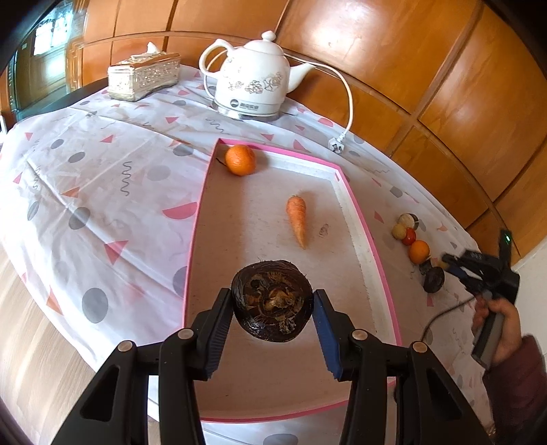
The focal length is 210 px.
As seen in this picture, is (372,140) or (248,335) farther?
(372,140)

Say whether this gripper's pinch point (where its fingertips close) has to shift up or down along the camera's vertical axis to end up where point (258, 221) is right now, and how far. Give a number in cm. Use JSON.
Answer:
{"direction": "up", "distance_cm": 5.2}

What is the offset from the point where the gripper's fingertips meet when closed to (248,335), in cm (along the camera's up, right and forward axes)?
(-4.2, -1.8, 2.4)

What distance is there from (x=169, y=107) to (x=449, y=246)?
69.5 centimetres

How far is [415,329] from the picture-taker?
21.3 cm

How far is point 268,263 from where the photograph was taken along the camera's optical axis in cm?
11.6

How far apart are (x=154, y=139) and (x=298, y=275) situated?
0.298 meters

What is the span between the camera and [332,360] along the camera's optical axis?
68 mm

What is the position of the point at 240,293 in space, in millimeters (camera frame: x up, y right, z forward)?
(-28, -16, 104)

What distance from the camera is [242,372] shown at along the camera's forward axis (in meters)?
0.135

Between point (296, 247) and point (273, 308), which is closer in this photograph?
point (273, 308)

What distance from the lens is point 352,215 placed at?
259 mm

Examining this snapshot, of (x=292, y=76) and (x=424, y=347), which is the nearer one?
(x=424, y=347)

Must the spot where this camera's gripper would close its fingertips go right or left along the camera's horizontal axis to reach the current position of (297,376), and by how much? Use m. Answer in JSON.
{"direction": "right", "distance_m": 0.022}

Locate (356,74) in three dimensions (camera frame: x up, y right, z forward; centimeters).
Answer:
(37.4, 19.3, 34.2)

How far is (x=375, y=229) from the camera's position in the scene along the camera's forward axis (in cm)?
29.4

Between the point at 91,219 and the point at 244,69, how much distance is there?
0.343m

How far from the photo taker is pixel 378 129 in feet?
1.366

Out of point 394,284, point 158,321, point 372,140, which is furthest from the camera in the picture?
point 372,140

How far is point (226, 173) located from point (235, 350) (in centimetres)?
20.1

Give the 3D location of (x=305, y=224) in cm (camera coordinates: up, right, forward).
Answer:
(1.5, 3.7, 22.7)

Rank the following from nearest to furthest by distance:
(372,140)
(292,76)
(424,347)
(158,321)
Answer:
(424,347) → (158,321) → (292,76) → (372,140)

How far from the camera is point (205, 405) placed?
111 mm

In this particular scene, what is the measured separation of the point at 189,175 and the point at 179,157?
0.042m

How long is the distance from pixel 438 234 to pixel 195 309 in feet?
1.653

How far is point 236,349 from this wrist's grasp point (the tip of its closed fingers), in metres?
0.059

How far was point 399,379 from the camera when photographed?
57mm
